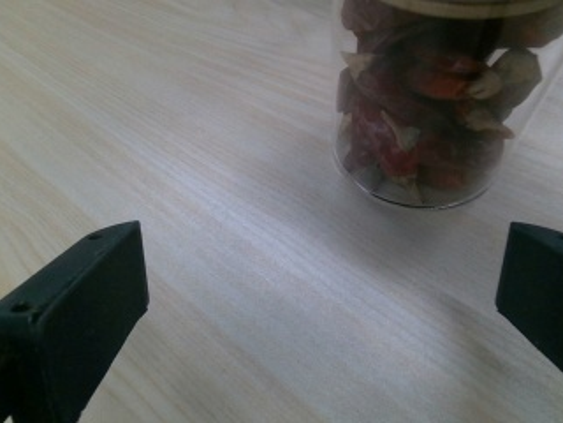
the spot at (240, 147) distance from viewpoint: 0.16 meters
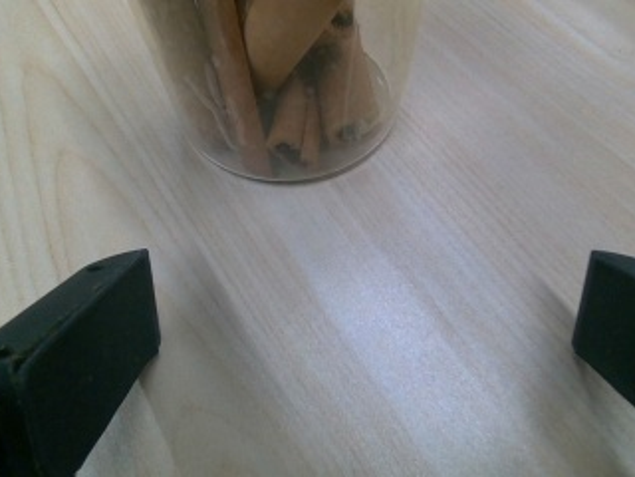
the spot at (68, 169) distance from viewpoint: 0.12 meters
